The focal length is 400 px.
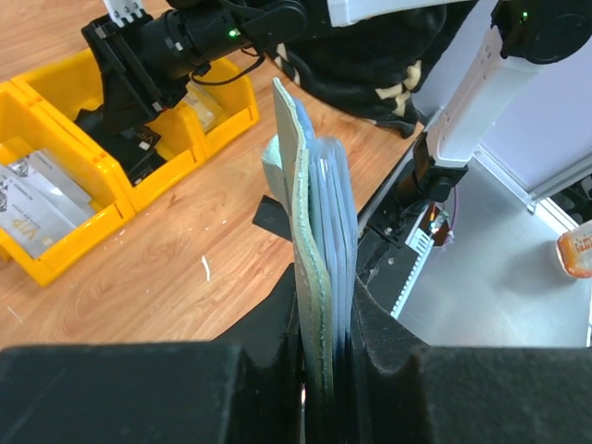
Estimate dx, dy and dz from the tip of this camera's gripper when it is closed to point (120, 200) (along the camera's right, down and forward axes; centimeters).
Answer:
(-20.5, -4.4, 30.9)

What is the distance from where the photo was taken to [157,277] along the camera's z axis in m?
0.486

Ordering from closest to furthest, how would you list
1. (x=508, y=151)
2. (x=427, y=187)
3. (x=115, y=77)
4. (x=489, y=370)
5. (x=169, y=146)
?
1. (x=489, y=370)
2. (x=115, y=77)
3. (x=169, y=146)
4. (x=427, y=187)
5. (x=508, y=151)

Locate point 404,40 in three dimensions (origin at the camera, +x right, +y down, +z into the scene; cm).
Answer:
(18.1, -30.3, 65.3)

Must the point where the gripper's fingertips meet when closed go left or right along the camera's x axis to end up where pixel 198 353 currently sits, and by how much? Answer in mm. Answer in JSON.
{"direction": "left", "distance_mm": 20}

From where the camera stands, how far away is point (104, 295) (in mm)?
456

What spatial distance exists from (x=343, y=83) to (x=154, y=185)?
0.393m

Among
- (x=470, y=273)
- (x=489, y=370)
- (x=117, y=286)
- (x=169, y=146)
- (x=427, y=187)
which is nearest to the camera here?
(x=489, y=370)

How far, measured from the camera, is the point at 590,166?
75.4 cm

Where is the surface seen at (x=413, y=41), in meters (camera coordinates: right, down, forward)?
(0.196, -0.303, 0.655)

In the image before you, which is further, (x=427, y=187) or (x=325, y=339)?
(x=427, y=187)

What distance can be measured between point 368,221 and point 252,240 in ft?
0.666

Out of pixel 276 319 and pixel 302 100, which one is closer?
pixel 276 319

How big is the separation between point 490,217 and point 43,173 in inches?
29.56

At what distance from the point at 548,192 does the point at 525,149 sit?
0.112 metres

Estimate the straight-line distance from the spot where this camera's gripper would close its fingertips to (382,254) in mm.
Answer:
496

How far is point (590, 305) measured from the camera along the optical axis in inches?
30.91

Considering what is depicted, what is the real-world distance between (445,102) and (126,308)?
758mm

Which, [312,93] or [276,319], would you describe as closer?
[276,319]

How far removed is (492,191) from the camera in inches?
32.49

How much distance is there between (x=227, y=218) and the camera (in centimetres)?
55.5

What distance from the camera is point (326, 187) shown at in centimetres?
11.0

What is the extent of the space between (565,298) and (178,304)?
0.746m

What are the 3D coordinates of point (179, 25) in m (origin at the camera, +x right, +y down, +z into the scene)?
(-0.108, -0.185, 0.385)

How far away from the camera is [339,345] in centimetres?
9.8

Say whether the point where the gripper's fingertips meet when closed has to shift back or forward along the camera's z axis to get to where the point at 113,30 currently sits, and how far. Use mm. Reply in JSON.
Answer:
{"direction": "forward", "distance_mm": 238}

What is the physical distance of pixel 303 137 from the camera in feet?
0.377
